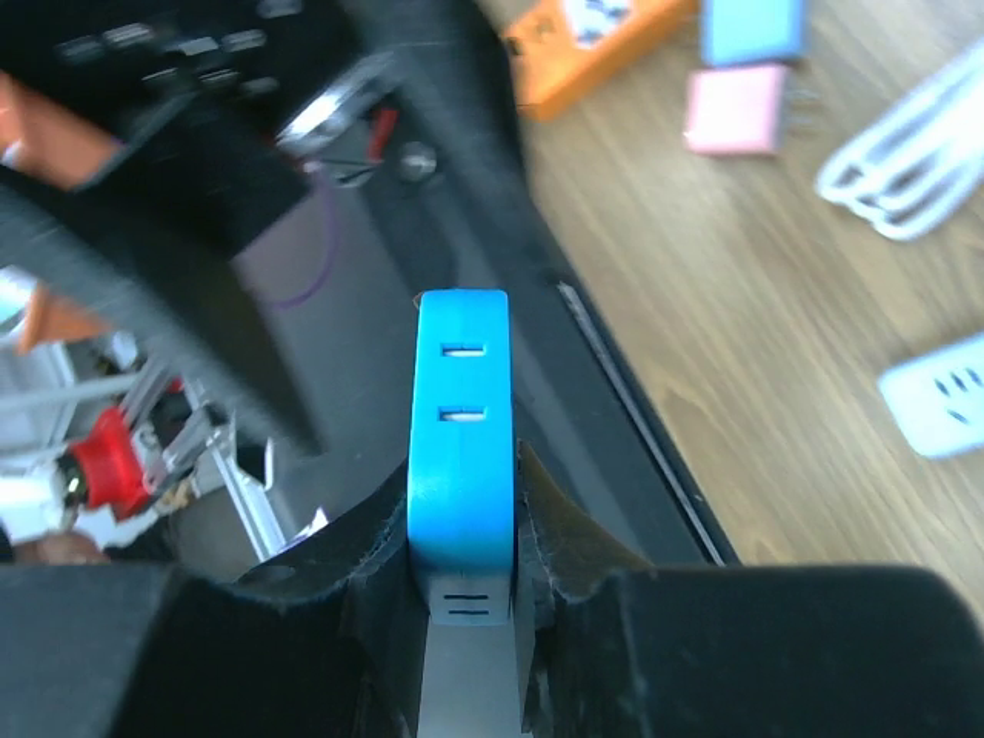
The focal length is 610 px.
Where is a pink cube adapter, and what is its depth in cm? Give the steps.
Location: (732, 103)
Endpoints: (688, 109), (781, 109)
Size in pixels = 781 − 688 = 93 px
True size ≈ 4.6 cm
Distance = focal length × true size / size in pixels = 610 × 4.6 / 93 = 30.2 cm
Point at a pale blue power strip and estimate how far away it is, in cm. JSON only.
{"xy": [463, 446], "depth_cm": 10.0}
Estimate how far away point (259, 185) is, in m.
0.179
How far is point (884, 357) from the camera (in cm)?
30.8
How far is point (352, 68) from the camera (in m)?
0.171
